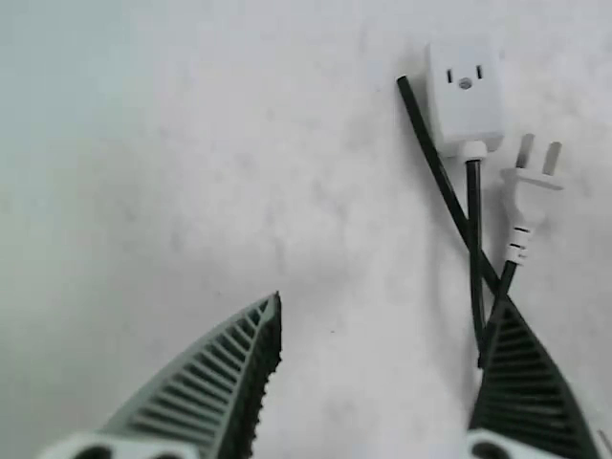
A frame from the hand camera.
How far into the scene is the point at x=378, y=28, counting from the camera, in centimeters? 19.3cm
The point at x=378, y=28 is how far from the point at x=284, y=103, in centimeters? 5.3cm
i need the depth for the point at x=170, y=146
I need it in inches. 8.0in
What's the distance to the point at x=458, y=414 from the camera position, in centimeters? 17.0cm
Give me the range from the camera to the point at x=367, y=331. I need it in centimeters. 17.8cm
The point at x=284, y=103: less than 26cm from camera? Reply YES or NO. YES
